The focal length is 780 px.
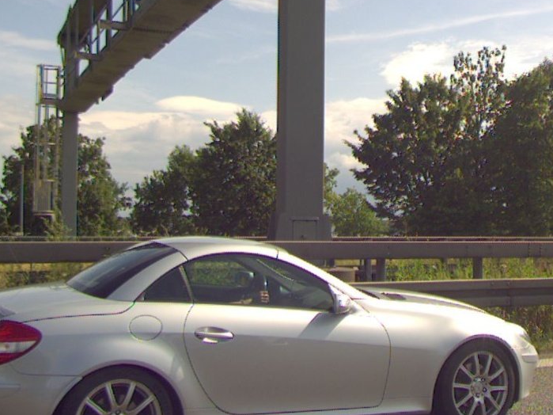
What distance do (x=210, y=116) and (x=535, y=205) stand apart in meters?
18.1

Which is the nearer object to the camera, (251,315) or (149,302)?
(251,315)

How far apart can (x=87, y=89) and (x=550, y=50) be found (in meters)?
25.6

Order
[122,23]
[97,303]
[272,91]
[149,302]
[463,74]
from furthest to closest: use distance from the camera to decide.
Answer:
[463,74], [122,23], [272,91], [149,302], [97,303]

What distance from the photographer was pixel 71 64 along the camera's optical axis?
23351mm

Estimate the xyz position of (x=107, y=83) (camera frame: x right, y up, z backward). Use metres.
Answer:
(-5.03, 3.59, -23.85)

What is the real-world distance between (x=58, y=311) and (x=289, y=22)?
5654mm

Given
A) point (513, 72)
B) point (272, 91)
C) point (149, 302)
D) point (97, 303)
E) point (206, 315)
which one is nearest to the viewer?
point (97, 303)

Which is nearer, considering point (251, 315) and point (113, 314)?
point (113, 314)

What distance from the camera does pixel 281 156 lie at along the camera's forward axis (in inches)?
356

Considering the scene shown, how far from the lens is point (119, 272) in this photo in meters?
5.46

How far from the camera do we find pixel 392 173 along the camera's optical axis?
41213 millimetres

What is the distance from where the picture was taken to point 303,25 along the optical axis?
915 cm

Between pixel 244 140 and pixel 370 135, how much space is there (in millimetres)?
8346

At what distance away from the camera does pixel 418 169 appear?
38798 millimetres

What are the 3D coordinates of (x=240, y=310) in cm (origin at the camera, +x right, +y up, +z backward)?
(-20, -59, -465)

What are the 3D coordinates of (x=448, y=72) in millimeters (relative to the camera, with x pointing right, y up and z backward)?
(9503, 7106, -42106)

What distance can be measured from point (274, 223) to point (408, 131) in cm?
3132

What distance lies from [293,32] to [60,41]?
805 inches

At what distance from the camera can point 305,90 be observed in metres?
9.16

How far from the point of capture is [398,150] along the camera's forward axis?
124 feet

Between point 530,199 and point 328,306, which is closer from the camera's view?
point 328,306

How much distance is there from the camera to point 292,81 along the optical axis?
9103mm
